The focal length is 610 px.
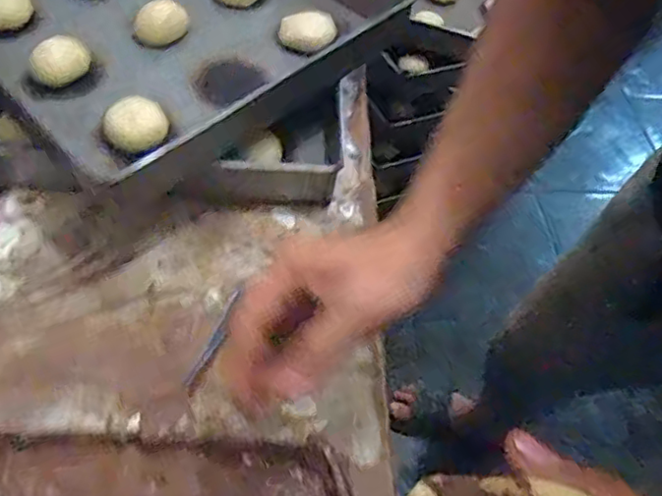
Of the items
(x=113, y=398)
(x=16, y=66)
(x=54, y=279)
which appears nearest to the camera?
(x=113, y=398)

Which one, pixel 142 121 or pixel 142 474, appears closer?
pixel 142 474

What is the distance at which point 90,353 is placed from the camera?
507 millimetres

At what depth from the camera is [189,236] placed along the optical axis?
23.03 inches

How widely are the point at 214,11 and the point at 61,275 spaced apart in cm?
35.9

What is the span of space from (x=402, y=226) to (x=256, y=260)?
233mm

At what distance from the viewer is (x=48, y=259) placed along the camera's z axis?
55.2cm

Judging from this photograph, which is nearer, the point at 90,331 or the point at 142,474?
the point at 142,474

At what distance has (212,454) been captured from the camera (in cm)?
41.8

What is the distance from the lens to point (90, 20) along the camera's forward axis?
0.66 m

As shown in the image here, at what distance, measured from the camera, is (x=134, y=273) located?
556 millimetres

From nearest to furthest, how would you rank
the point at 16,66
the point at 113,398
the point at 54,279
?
the point at 113,398 < the point at 54,279 < the point at 16,66

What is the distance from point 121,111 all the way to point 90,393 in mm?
258

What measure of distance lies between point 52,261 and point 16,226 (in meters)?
0.06

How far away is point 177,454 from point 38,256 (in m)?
0.26

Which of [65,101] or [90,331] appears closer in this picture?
[90,331]

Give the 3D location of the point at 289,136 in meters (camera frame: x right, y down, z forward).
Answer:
(-0.046, -0.121, 0.651)

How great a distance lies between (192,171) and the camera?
613 millimetres

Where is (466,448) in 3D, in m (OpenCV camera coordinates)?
(0.097, 0.147, 0.483)

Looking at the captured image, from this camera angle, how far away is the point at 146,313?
53.5 cm

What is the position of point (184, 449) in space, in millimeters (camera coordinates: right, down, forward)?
(-101, 136, 417)

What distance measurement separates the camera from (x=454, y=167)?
0.40 meters

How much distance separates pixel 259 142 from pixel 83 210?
0.19 meters
